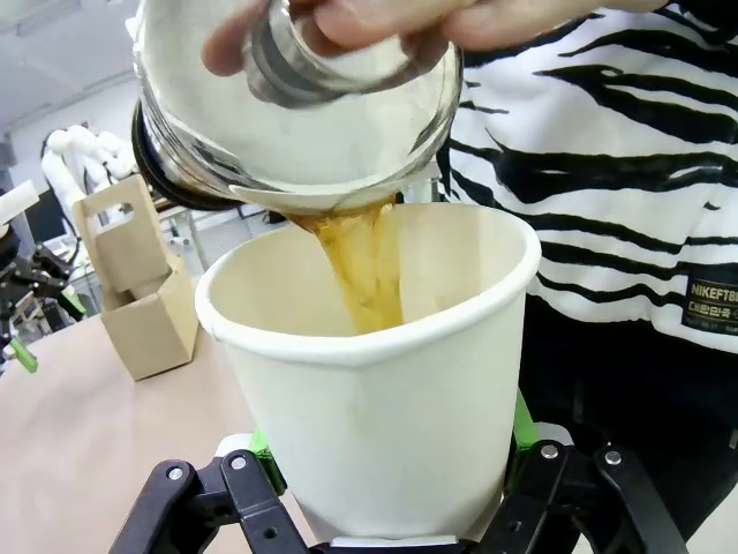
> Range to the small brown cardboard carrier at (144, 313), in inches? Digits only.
17
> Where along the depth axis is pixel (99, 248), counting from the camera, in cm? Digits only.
46
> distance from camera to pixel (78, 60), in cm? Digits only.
361
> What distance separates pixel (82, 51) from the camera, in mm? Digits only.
3435
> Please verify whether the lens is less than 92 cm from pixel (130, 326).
yes
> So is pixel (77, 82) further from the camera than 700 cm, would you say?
no
